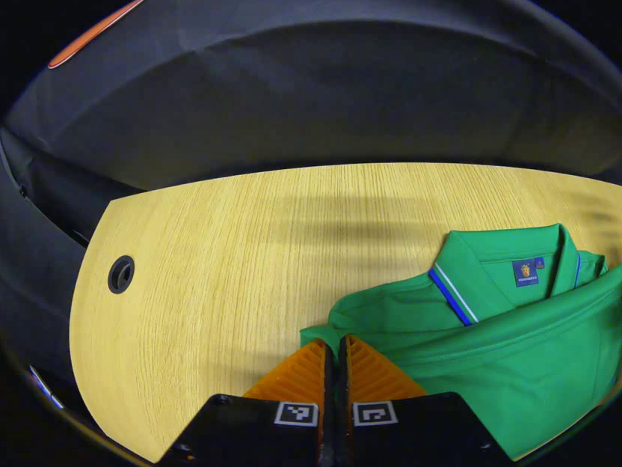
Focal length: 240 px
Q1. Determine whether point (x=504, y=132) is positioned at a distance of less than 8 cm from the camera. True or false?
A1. False.

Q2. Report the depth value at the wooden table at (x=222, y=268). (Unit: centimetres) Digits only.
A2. 19.5

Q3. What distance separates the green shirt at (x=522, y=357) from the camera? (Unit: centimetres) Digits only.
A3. 10.3

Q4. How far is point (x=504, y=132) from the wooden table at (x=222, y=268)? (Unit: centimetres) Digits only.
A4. 31.9

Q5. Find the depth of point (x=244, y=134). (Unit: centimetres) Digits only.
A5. 21.4

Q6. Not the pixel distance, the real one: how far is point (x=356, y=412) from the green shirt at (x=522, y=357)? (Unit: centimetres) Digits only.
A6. 15.7

